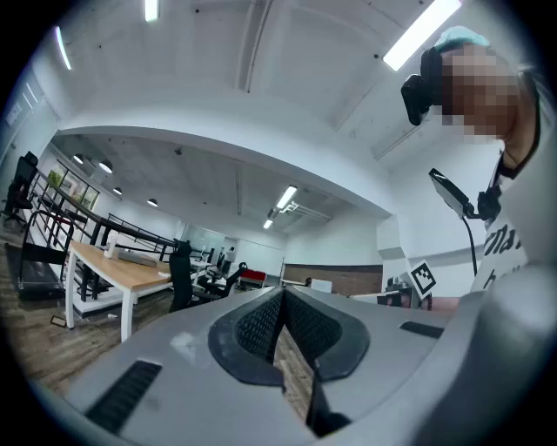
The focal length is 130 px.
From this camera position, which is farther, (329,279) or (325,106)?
(329,279)

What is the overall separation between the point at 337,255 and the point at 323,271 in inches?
27.27

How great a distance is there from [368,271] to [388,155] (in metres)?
2.147

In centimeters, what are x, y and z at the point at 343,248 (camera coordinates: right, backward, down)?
(149.5, -295.7, 64.4)

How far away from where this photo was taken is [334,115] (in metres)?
1.679

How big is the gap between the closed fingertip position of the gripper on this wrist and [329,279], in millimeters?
3560

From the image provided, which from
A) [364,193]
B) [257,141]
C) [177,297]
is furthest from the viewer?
[364,193]

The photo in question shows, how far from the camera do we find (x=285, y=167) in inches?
54.84

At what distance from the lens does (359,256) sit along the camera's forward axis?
95.86 inches

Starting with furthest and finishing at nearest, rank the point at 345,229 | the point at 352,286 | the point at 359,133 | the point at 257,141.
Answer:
the point at 345,229 → the point at 352,286 → the point at 359,133 → the point at 257,141

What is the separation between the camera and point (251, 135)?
4.243 ft

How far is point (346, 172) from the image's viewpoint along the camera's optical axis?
1.580 metres

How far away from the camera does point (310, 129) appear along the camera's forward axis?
1630 mm

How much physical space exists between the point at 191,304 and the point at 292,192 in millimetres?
2810

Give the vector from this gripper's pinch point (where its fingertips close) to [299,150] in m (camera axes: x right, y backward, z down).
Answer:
(0.213, -1.321, -0.897)

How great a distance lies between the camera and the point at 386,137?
1654 millimetres

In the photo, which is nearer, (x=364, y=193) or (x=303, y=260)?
(x=364, y=193)

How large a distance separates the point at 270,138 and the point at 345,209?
271.2 cm

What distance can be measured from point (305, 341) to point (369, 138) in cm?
277.4

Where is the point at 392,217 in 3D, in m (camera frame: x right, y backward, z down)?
(1.744, -1.693, -0.071)

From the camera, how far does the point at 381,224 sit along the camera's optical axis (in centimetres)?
187.1

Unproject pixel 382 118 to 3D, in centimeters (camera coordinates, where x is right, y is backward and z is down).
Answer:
(155.8, -140.0, -159.8)

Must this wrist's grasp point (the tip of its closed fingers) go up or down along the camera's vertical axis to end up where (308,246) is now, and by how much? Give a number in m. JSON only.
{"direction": "down", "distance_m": 0.842}

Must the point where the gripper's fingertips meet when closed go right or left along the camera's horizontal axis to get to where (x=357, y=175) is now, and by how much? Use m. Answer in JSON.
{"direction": "right", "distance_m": 1.060}

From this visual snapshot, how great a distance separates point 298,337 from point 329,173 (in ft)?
5.355

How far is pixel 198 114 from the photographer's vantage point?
1190 mm
